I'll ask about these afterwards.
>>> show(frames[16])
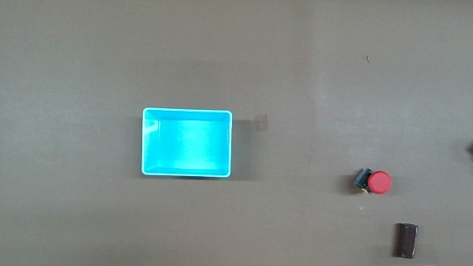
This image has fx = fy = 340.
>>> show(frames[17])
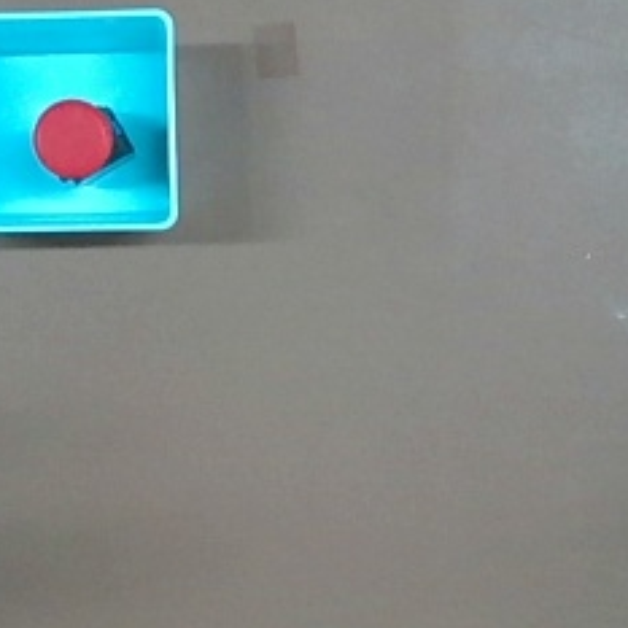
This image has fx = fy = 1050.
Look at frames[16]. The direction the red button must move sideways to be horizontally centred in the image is left.
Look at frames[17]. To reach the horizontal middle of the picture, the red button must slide right.
